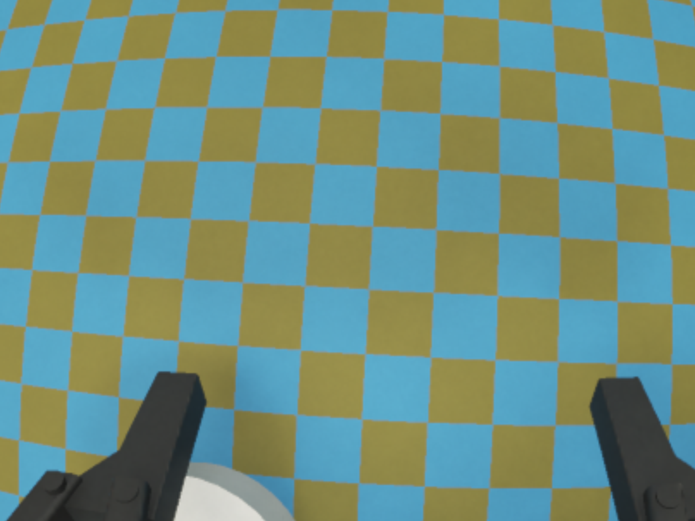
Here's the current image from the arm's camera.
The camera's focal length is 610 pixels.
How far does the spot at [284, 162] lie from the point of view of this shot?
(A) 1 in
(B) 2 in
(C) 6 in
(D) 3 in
C

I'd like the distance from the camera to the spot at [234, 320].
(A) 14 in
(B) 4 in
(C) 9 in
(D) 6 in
D

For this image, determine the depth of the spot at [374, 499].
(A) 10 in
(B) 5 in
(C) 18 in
B

